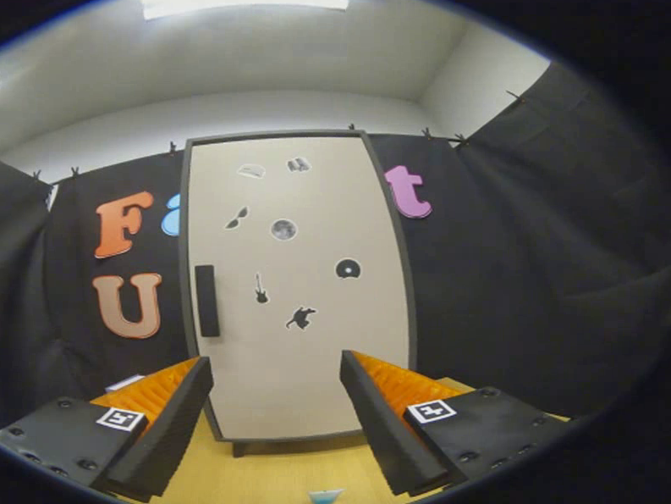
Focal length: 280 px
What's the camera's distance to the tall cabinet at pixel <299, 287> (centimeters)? ~49.6 centimeters
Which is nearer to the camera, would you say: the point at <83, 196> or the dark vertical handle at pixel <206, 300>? the dark vertical handle at pixel <206, 300>
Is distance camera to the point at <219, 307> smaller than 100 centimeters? yes
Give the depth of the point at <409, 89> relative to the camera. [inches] ~90.0 inches
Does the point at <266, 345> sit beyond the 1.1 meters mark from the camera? no
